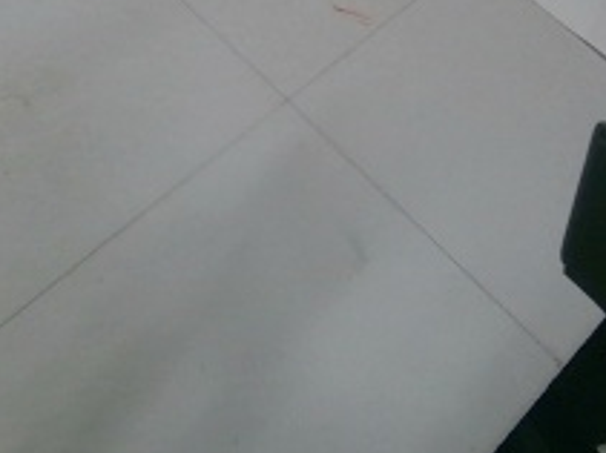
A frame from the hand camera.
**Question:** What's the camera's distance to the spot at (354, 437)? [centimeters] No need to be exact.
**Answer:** 16 centimeters

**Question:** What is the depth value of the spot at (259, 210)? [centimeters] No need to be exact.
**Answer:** 18 centimeters

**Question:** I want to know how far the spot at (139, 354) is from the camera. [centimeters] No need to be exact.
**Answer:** 16 centimeters

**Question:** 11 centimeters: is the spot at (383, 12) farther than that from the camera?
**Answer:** yes

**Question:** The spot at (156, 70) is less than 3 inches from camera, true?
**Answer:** no

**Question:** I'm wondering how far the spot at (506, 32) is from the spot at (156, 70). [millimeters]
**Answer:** 118 millimeters

